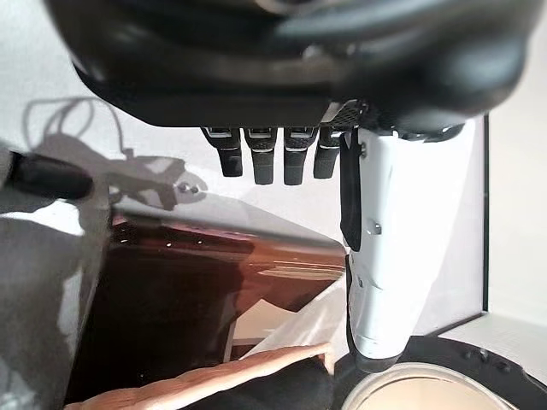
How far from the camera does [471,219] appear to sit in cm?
134.7

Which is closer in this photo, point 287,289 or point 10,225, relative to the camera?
point 287,289

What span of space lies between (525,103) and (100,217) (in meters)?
1.71

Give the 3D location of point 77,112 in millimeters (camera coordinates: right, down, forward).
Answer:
(-360, -158, 489)

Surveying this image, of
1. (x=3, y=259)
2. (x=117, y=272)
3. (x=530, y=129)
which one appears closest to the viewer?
(x=117, y=272)

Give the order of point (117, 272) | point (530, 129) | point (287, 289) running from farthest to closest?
point (530, 129)
point (287, 289)
point (117, 272)

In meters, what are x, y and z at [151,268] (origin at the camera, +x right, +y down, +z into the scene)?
(-0.102, 0.053, 0.219)

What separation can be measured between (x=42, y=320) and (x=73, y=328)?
4.8 centimetres

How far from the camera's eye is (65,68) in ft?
1.57

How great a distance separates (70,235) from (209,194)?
26.1cm

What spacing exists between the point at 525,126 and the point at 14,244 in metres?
1.80

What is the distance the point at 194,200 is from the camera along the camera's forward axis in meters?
0.60

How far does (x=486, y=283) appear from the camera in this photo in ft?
4.55

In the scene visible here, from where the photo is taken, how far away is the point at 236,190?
0.66m

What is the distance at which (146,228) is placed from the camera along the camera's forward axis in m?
0.21

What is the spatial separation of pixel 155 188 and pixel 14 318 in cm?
29.7

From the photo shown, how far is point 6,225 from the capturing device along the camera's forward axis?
43.3cm

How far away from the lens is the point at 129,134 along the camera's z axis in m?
0.54

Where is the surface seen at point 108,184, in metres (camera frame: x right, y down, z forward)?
(-0.321, -0.031, 0.514)

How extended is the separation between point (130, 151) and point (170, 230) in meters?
0.40

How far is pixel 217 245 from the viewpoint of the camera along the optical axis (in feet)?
0.79

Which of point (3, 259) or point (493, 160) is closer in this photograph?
point (3, 259)
